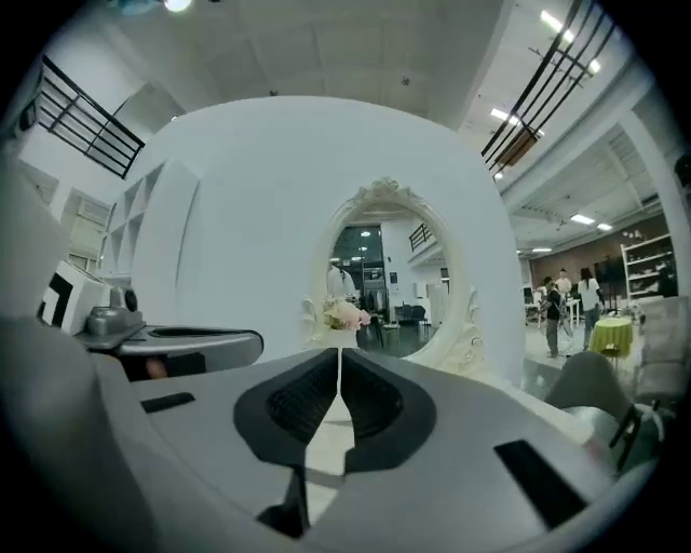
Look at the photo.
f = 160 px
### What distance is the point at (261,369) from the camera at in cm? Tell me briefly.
I'd estimate 7.1 cm.

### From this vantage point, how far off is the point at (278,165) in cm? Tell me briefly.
Approximately 64.3 cm.

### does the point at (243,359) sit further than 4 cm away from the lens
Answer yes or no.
Yes

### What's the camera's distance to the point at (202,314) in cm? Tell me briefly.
The point at (202,314) sits about 55.7 cm away.

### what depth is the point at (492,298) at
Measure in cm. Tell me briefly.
Approximately 49.3 cm.

